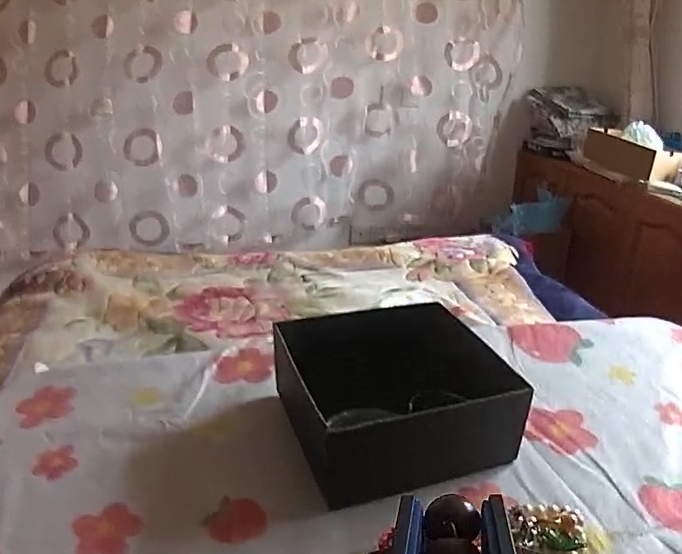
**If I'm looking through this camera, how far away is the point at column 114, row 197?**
198.9 centimeters

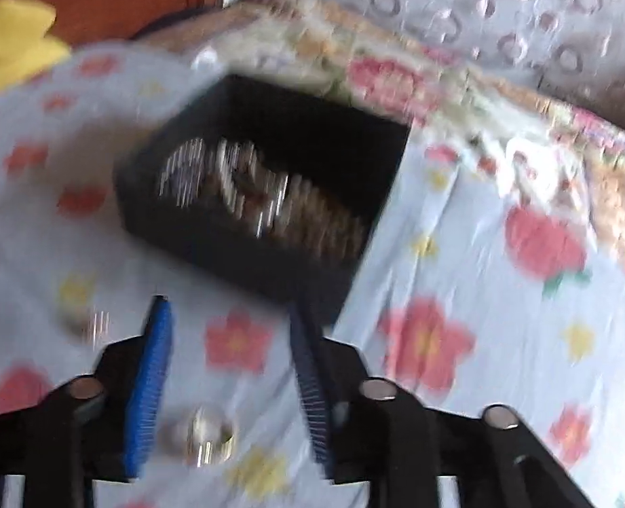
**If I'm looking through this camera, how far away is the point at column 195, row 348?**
19.5 centimeters

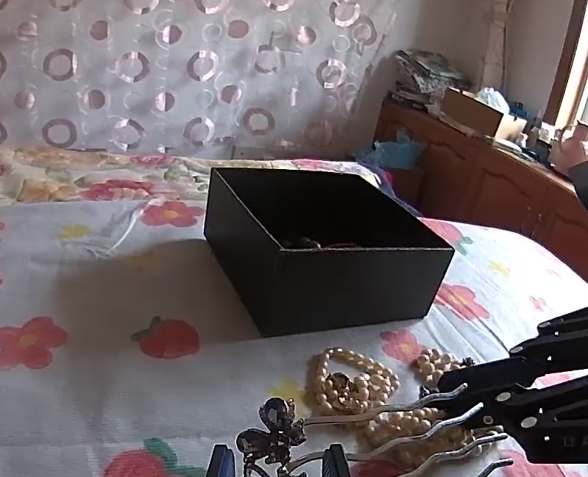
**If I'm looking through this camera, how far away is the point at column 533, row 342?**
21.4 centimeters

